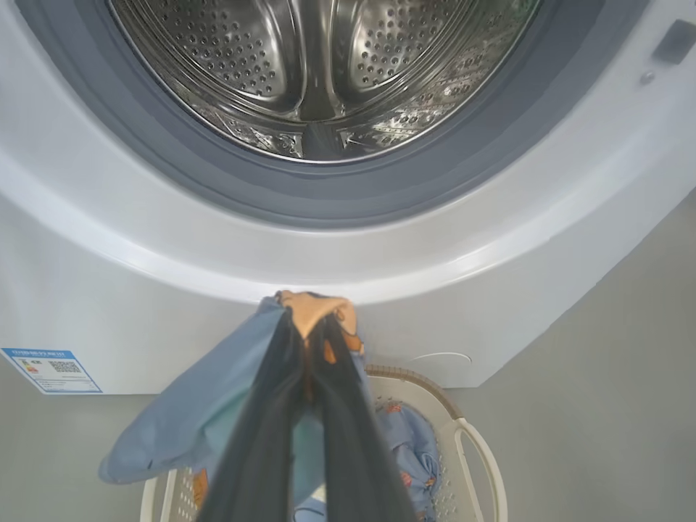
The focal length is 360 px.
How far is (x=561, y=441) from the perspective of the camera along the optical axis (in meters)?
0.53

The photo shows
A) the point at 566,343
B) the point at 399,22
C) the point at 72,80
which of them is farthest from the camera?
the point at 566,343

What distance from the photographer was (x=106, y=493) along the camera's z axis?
352 millimetres

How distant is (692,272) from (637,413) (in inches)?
22.85

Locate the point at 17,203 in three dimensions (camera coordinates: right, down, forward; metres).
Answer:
(-0.209, -0.037, 0.205)

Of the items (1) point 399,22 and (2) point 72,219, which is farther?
(1) point 399,22

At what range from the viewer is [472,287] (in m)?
0.34

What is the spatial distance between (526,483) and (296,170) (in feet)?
1.66

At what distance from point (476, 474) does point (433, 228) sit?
24.3 centimetres

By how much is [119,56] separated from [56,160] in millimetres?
76

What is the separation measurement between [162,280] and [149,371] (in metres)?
0.16

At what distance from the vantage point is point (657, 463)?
53.9cm

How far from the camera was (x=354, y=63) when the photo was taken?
524mm

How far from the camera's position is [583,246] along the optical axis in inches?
12.74

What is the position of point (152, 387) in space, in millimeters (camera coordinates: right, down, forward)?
(-234, 153, 400)

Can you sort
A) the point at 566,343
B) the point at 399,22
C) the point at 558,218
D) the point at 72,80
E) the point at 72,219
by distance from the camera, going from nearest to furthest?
the point at 72,80
the point at 72,219
the point at 558,218
the point at 399,22
the point at 566,343

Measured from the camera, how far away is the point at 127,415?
1.349 feet

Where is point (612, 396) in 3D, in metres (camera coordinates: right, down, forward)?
(0.448, 0.230, 0.612)

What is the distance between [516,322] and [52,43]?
452mm

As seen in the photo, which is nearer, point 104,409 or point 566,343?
point 104,409

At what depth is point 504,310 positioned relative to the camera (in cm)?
38.3

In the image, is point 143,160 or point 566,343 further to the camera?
point 566,343

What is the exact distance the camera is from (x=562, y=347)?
66.3 cm
